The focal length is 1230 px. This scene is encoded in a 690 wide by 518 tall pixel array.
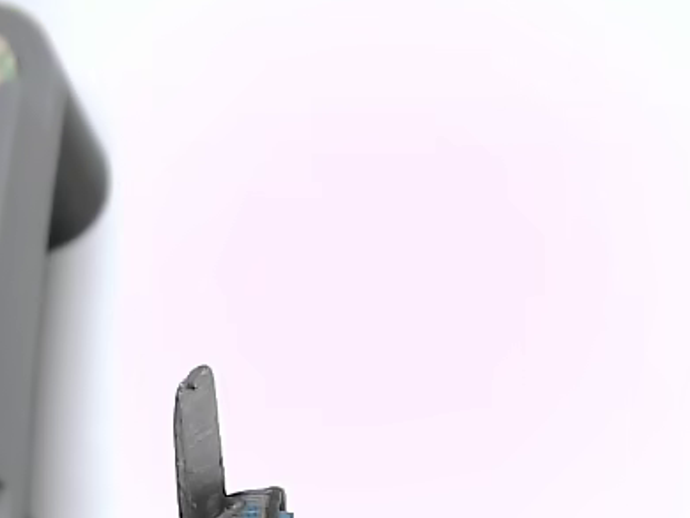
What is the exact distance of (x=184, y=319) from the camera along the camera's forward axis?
0.314 meters

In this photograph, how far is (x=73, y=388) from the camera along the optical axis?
310 millimetres

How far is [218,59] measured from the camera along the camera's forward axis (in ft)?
1.140

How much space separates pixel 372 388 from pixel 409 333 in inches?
0.66

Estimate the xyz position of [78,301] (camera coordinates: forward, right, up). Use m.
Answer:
(0.321, -0.071, -0.011)

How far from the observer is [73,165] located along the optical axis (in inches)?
12.65

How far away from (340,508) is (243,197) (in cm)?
9.0

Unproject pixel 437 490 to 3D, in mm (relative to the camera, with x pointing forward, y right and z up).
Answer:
(285, 22, -55)

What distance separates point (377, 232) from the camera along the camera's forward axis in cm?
31.6

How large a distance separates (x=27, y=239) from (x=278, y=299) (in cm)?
7.3

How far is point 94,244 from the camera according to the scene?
12.89 inches

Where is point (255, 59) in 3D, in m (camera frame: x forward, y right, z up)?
(0.346, -0.026, 0.057)

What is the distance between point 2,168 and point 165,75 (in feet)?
0.328

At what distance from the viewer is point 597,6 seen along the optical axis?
33.7 centimetres

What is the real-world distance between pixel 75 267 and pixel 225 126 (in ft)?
0.188

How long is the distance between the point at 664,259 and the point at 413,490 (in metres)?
0.086

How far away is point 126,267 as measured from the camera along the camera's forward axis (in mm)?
323

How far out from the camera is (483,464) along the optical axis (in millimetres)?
286
